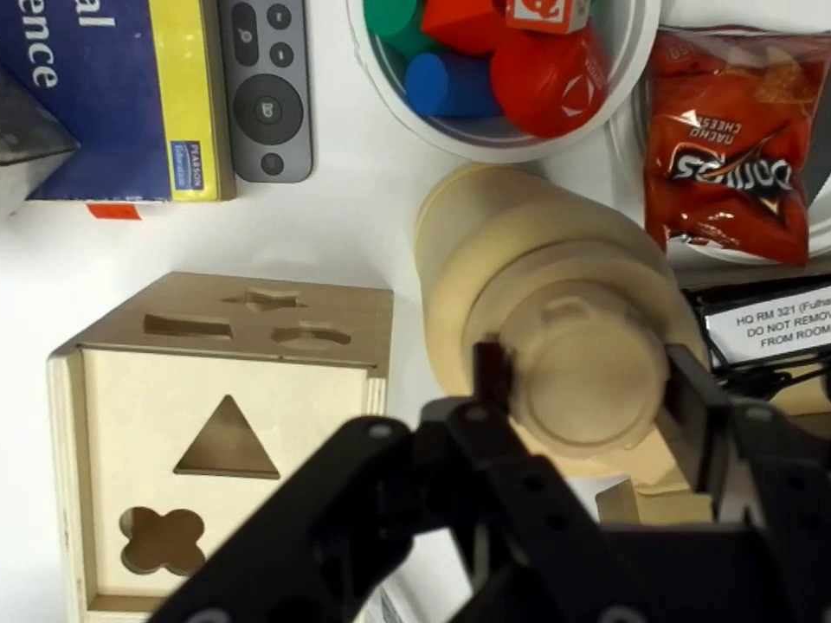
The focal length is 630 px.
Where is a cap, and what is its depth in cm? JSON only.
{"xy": [582, 344], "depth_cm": 14.7}
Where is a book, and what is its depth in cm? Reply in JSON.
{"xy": [113, 59], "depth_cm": 31.8}
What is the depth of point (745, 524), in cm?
9.7
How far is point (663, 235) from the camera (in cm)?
34.8
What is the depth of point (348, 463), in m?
0.108
